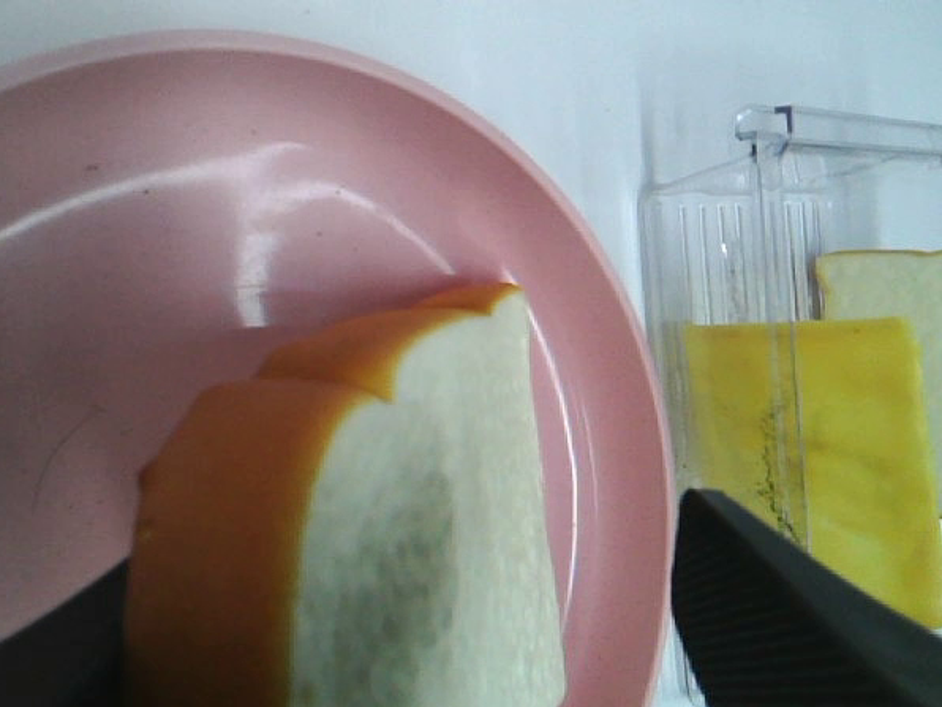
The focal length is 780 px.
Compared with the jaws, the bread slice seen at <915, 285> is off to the right.
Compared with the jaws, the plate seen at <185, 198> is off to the left.
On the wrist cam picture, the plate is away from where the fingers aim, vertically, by 4 centimetres up.
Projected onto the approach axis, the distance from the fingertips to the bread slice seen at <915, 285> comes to 17 centimetres.
